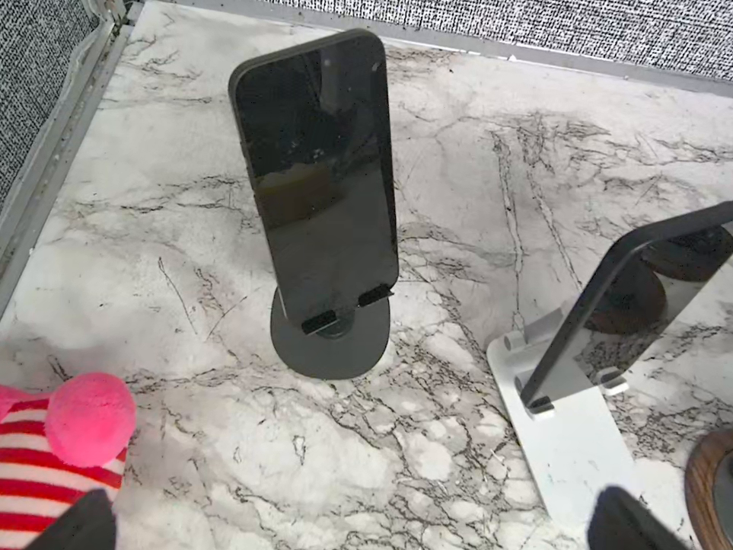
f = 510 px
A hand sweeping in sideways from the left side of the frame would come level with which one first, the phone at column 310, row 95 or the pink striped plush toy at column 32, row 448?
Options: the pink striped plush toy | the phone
the pink striped plush toy
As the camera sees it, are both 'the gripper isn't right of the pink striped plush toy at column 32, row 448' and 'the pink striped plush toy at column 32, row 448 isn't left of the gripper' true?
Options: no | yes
no
